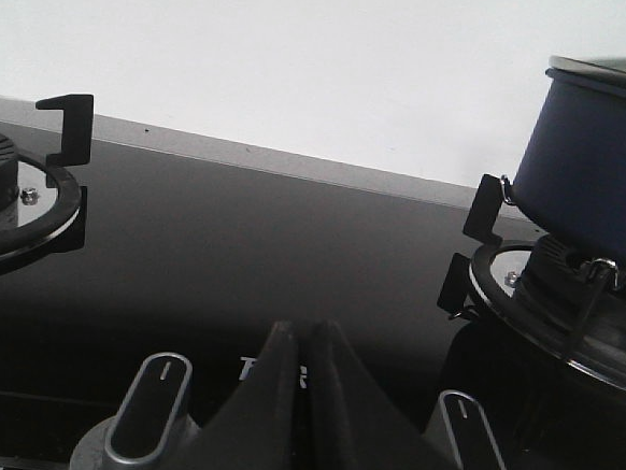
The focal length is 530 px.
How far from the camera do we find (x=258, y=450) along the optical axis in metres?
0.069

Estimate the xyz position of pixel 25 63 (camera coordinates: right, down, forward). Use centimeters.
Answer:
(-27.8, -16.5, 50.7)

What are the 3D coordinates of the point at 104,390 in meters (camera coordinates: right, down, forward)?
(-0.081, 0.060, 0.210)

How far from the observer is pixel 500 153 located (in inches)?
23.26

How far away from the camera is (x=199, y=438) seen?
0.235ft

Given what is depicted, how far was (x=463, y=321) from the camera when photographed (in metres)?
0.320

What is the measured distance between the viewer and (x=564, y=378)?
29.1 centimetres

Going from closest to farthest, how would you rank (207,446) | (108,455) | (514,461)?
(207,446)
(108,455)
(514,461)

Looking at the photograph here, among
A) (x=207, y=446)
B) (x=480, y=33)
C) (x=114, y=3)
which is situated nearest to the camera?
(x=207, y=446)

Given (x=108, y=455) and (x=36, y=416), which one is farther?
(x=36, y=416)

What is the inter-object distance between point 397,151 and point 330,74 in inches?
4.42

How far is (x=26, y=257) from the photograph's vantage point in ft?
0.903

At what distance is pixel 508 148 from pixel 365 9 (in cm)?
22.2

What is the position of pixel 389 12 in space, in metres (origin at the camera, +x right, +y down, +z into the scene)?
(0.076, -0.219, 0.515)

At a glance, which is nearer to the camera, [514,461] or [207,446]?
[207,446]

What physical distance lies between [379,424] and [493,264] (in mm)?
321

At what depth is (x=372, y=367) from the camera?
0.261 m

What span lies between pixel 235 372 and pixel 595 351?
0.197 metres

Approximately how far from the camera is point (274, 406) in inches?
3.16

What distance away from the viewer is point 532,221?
1.026 ft

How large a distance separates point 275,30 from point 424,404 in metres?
0.395

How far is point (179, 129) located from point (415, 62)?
0.833 feet
